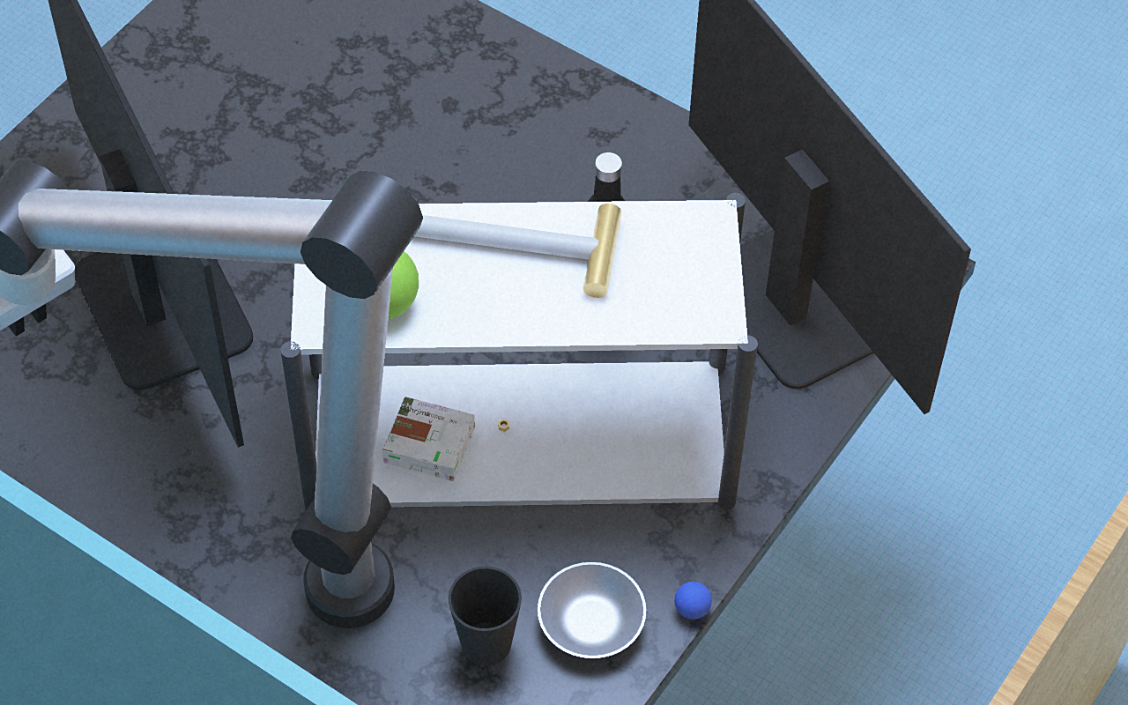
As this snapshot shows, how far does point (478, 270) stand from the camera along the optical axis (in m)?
2.56

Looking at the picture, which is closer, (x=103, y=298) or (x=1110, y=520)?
(x=1110, y=520)

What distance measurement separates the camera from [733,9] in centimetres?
273.0

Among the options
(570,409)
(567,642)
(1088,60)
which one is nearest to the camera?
(567,642)

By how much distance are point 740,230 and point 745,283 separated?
0.30m

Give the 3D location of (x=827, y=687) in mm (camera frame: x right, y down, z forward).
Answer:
(388, 493, 3449)

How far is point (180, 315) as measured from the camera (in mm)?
2769

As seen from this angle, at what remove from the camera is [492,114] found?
3115 millimetres

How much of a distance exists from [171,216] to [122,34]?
1.07m

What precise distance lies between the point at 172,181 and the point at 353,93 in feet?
0.90

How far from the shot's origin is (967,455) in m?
3.68

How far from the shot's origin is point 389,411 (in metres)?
2.83

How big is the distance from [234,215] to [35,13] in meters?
2.19

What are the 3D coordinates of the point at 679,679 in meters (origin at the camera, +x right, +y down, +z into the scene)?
(0.171, 0.481, 3.455)

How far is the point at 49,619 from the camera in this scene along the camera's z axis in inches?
90.12

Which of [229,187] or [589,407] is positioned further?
[229,187]

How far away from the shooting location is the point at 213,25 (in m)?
3.20
